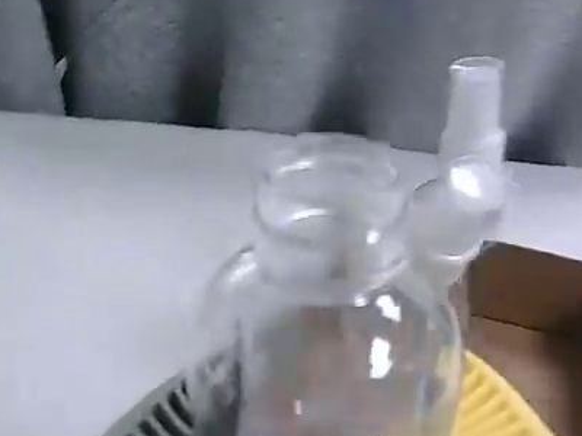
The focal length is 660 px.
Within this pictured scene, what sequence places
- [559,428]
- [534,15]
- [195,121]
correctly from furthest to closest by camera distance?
[195,121] > [534,15] > [559,428]

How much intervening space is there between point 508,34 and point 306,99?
4.96 inches

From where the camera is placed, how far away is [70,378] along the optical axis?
1.000 feet

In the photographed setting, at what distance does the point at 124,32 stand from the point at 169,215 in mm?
115

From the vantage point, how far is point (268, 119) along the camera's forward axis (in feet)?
1.43

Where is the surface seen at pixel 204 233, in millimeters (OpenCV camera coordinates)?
(-52, 9, 399)

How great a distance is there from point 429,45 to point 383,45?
2.7cm

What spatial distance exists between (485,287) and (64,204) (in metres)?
0.25

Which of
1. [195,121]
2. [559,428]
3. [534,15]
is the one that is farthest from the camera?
[195,121]

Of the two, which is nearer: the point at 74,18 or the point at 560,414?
the point at 560,414

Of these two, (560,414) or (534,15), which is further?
(534,15)

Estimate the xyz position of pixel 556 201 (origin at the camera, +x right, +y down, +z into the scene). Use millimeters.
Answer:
(185, -12, 453)

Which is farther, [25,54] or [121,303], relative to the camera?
[25,54]

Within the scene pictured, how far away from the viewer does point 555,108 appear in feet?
1.38

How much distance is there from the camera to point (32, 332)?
32.5 cm

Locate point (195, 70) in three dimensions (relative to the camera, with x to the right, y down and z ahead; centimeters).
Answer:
(-5.9, -9.2, 42.2)

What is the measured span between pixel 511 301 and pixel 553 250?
0.349 ft

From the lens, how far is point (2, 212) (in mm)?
397

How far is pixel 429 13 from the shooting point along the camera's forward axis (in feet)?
1.24

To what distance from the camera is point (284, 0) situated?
1.254 ft

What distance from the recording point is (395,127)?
0.43m

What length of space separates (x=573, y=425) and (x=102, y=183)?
12.08 inches

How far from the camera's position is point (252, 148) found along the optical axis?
453 mm
